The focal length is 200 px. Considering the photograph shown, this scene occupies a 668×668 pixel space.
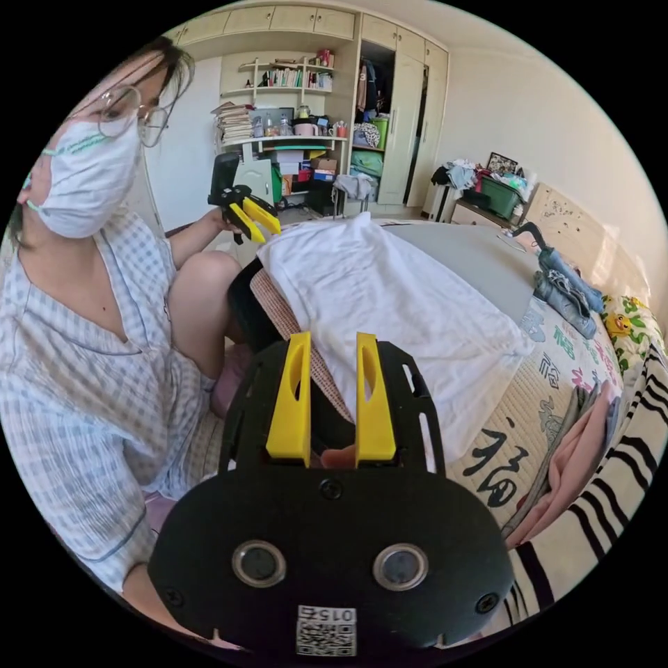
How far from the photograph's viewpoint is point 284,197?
245.5cm

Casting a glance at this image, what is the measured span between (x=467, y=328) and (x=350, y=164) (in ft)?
9.34

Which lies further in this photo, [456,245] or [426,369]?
[456,245]

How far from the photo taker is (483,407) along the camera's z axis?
0.24m

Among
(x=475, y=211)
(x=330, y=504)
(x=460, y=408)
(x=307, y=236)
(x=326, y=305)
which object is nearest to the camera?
(x=330, y=504)

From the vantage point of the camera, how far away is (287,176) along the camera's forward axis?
2059mm

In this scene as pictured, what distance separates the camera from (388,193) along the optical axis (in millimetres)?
2458

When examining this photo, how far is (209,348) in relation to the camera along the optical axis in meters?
0.52

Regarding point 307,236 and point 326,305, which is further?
point 307,236

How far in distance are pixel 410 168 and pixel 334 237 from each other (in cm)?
303.2

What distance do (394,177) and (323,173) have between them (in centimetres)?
109.1

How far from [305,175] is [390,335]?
2.94 metres

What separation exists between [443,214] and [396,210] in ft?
3.08

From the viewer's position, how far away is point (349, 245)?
0.51 metres

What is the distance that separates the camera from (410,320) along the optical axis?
0.33 m

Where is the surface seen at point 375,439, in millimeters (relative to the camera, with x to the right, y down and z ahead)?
(16, 35, 63)

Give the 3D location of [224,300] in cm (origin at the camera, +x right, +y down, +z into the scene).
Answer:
(-28.0, -9.9, 47.2)

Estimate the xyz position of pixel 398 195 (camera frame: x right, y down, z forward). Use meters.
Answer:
(1.053, -2.205, 2.512)

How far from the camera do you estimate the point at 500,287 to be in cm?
47.0

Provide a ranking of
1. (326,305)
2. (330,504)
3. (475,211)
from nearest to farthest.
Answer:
(330,504) → (326,305) → (475,211)

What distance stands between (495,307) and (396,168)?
3.00 m

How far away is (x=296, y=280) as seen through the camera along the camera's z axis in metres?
0.40
